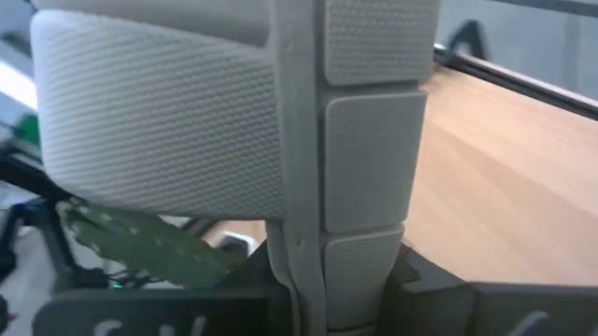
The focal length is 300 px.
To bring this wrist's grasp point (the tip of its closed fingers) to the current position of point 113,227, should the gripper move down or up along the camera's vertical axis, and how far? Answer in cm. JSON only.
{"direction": "down", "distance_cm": 3.9}

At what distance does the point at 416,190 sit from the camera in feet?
1.106

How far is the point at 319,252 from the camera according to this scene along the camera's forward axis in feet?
0.202

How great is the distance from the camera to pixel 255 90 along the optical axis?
1.98 inches

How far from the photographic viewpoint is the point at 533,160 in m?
0.284

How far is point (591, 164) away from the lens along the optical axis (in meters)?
0.256

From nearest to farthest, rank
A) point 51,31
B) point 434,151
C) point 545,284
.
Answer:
point 51,31 < point 545,284 < point 434,151

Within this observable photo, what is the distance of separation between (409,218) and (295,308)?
0.939 feet

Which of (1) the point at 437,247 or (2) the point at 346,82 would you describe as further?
(1) the point at 437,247

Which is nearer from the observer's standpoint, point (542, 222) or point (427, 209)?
point (542, 222)

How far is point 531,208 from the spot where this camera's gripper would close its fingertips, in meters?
0.251

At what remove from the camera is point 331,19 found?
4.8cm

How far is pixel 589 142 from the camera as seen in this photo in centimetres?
26.7

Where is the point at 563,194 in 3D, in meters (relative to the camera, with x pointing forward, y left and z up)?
(0.256, -0.229, -0.020)

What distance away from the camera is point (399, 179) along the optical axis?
6.1 cm

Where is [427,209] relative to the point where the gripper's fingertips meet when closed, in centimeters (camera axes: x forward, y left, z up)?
(20.9, -12.7, -2.2)

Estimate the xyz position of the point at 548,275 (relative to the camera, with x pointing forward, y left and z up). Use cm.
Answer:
(23.4, -19.7, -8.2)

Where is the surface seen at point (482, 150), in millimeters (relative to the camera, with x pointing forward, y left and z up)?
(317, -196, 22)

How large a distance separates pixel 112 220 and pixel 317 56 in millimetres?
329

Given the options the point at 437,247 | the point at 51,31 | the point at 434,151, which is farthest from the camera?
the point at 434,151

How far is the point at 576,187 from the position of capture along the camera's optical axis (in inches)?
10.02

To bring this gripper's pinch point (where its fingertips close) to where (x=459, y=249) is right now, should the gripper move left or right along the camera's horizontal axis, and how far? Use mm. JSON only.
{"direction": "right", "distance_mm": 140}

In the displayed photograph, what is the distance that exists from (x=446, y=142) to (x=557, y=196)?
11.7 cm

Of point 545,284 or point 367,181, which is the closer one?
point 367,181

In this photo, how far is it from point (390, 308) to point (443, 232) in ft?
0.856

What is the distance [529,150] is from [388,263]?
1.003ft

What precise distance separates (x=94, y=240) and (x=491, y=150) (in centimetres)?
41.6
